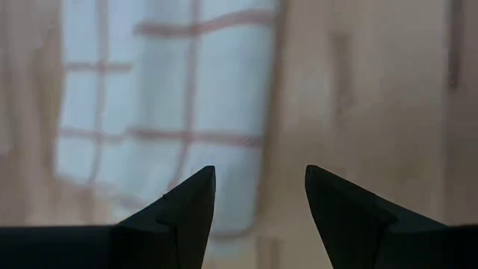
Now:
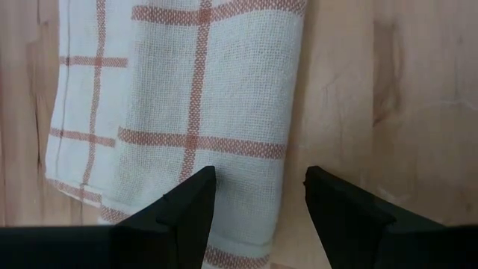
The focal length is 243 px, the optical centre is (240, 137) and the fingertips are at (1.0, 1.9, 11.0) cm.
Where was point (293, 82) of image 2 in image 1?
[267, 86]
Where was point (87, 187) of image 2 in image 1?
[97, 179]
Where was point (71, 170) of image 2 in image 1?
[81, 164]
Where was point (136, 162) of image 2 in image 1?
[141, 156]
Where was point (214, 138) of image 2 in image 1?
[206, 133]
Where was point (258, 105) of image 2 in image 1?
[241, 104]
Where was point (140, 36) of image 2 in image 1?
[142, 48]
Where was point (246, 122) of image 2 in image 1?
[232, 119]
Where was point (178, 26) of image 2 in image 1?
[174, 39]
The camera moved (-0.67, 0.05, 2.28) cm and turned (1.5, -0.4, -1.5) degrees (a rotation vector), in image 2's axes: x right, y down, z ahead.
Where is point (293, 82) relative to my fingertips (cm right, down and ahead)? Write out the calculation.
Same point in image 1: (267, 86)
Lens distortion: small
With the camera's turn undone = (267, 86) rotated by (-1.5, 0.4, 1.5) degrees = (270, 93)
Shift in x = 270 − 293 = -23 px
Pixels from centre = 270 − 240 = 30 px
Depth = (focal length × move right − pixels from centre × move ahead) ÷ shift = (243 × (-0.67) − 30 × 2.28) ÷ (-23) = (-162.81 − 68.4) ÷ (-23) = -231.21 ÷ (-23) = 10.1 cm
Right of the camera = (x − centre x) × depth ÷ focal length = (293 − 240) × 10.1 ÷ 243 = 2.2 cm
Down from the camera = (y − centre y) × depth ÷ focal length = (82 − 137) × 10.1 ÷ 243 = -2.3 cm
Offset = (right, down, depth) − fingertips = (2.2, -2.3, 10.1) − (1.0, 1.9, 11.0) = (1.2, -4.2, -0.9) cm
Would closing now pinch that exact spot? no
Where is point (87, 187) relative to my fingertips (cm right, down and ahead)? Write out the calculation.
Same point in image 1: (97, 179)
Lens distortion: small
With the camera's turn undone = (97, 179) rotated by (-1.5, 0.4, 1.5) degrees = (97, 182)
Shift in x = 97 − 87 = 10 px
Pixels from centre = 97 − 240 = -143 px
Depth = (focal length × move right − pixels from centre × move ahead) ÷ shift = (243 × (-0.67) − (-143) × 2.28) ÷ 10 = (-162.81 − (-326.04)) ÷ 10 = 163.23 ÷ 10 = 16.3 cm
Right of the camera = (x − centre x) × depth ÷ focal length = (87 − 240) × 16.3 ÷ 243 = -10.3 cm
Down from the camera = (y − centre y) × depth ÷ focal length = (187 − 137) × 16.3 ÷ 243 = 3.4 cm
Offset = (right, down, depth) − fingertips = (-10.3, 3.4, 16.3) − (1.0, 1.9, 11.0) = (-11.3, 1.5, 5.3) cm
Would closing now pinch that exact spot? no
